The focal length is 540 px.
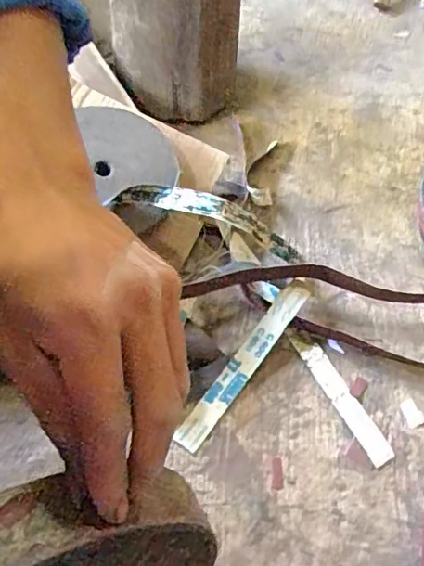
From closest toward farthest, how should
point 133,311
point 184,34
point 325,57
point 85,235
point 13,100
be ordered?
point 133,311
point 85,235
point 13,100
point 184,34
point 325,57

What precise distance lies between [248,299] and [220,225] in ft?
0.367

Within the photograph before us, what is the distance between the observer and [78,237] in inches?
8.59

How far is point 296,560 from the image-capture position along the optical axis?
52.9 cm

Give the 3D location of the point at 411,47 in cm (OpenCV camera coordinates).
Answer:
(39.6, -46.6, 100.3)

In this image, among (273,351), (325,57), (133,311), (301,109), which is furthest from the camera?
(325,57)

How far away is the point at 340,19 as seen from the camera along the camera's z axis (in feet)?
3.566

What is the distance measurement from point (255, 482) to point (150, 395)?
39.9 cm

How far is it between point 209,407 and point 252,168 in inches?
15.60

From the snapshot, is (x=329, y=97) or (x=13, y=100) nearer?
(x=13, y=100)

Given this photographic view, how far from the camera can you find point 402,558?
1.734ft

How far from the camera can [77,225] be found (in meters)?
0.224

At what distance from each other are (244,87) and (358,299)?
1.591 ft

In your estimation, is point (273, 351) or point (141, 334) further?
point (273, 351)

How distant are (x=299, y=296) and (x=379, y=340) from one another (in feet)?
0.372

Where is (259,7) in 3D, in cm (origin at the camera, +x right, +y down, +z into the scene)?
(9.9, -57.9, 107.8)

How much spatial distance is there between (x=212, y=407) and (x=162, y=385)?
41.1 cm

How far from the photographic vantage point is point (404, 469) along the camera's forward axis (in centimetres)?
57.4

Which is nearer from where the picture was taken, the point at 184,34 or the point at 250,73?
the point at 184,34

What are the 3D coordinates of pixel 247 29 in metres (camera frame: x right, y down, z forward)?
(0.071, -0.514, 1.042)

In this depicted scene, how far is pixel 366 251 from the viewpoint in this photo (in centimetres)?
73.7

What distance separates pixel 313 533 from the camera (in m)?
0.541

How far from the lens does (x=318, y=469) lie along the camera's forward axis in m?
0.575
